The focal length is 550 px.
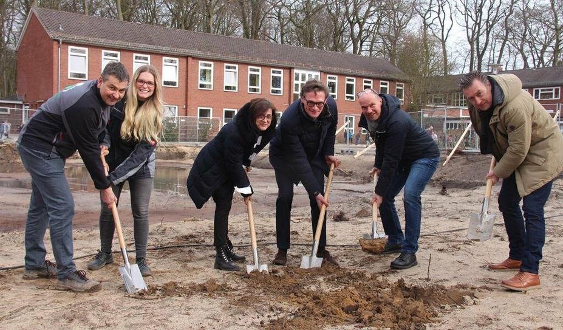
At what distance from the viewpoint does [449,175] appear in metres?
17.5

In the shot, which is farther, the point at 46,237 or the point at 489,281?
the point at 46,237

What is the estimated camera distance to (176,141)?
2889 cm

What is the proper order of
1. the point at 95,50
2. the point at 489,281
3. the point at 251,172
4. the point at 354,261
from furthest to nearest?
the point at 95,50 > the point at 251,172 > the point at 354,261 > the point at 489,281

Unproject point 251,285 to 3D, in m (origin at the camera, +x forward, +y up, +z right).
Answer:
(4.77, -1.05, -0.26)

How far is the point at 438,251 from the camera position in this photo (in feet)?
19.9

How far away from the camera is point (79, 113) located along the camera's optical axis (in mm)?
4223

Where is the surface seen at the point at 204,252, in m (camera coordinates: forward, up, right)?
(6.16, -0.99, -0.87)

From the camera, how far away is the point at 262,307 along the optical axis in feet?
13.7

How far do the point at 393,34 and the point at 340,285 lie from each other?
47.1m

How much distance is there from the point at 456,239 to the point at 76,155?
21.2 meters

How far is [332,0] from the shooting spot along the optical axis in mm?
48062

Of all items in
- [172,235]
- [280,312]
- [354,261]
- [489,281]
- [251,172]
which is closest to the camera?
[280,312]

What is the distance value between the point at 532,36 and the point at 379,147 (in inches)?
2081

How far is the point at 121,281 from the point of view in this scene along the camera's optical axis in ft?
15.9

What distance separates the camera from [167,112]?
33031 mm

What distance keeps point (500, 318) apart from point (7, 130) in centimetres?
2580

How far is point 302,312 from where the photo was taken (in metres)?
4.02

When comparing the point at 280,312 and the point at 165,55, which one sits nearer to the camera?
the point at 280,312

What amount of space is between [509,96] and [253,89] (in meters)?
35.1

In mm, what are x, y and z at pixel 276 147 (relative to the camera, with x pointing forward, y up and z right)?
(5613, 181, -50)

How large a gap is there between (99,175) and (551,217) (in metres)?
6.71

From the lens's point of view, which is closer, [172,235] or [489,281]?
[489,281]
